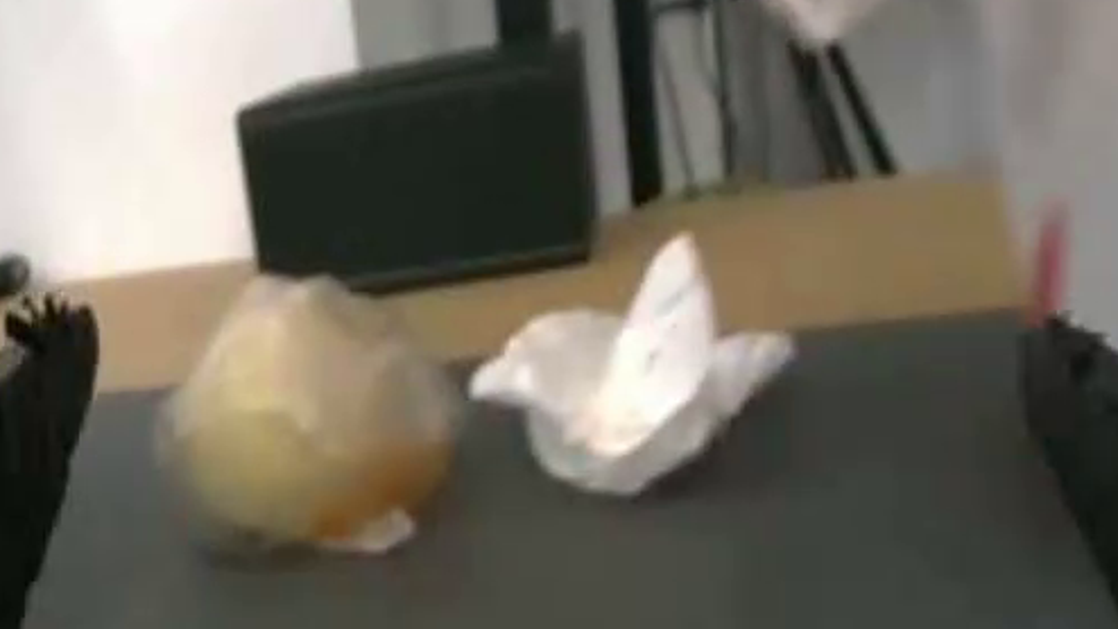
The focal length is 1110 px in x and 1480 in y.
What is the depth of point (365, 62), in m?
0.813
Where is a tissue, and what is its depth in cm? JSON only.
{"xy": [630, 394], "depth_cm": 35.1}
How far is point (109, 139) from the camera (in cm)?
87.7
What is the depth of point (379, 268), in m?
0.650
